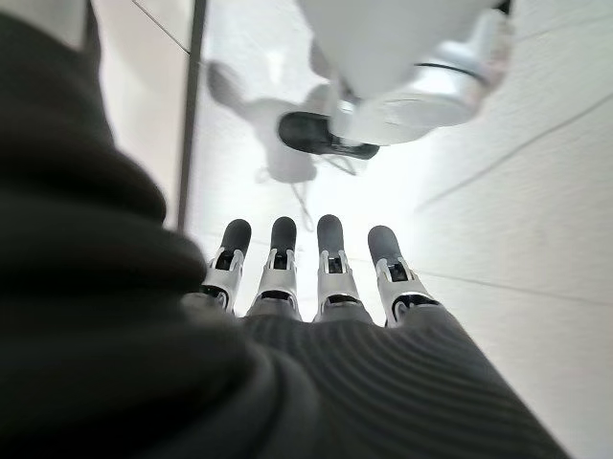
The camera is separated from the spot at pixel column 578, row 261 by 17.4 inches.
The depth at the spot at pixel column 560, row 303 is 17.8 inches.
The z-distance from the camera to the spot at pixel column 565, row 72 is 17.0 inches.
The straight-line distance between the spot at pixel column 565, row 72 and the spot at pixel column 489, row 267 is 12.9 inches.
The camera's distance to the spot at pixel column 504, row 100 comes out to 17.8 inches.
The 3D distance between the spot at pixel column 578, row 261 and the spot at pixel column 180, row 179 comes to 26.2 inches.
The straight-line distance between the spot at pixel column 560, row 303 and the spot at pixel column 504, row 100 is 13.4 inches.
